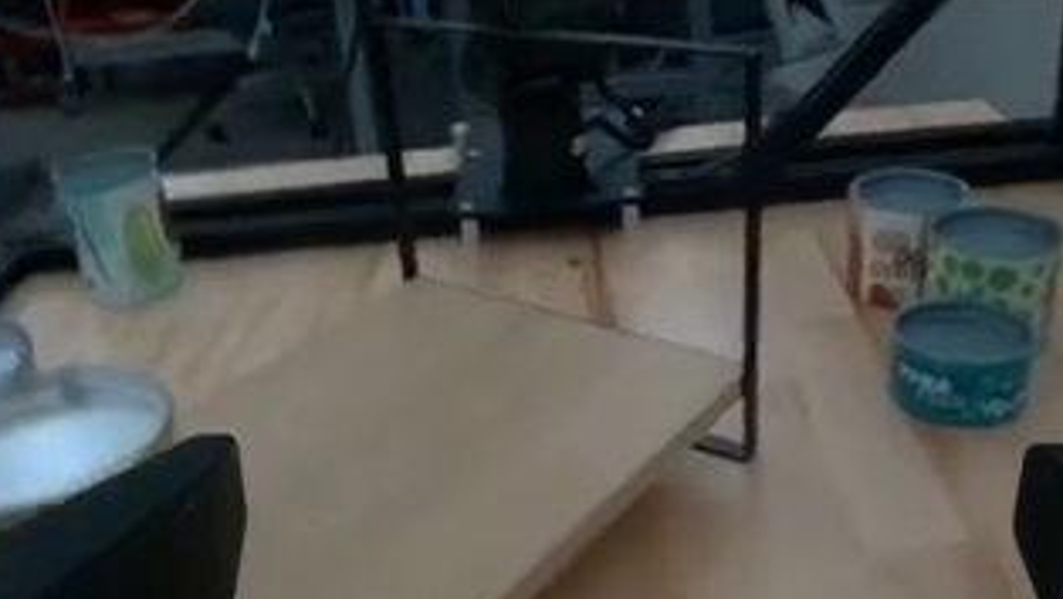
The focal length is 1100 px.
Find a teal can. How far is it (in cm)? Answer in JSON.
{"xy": [963, 367], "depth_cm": 49.4}
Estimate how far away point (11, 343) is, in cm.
34.4
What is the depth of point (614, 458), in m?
0.424
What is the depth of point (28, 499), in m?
0.266
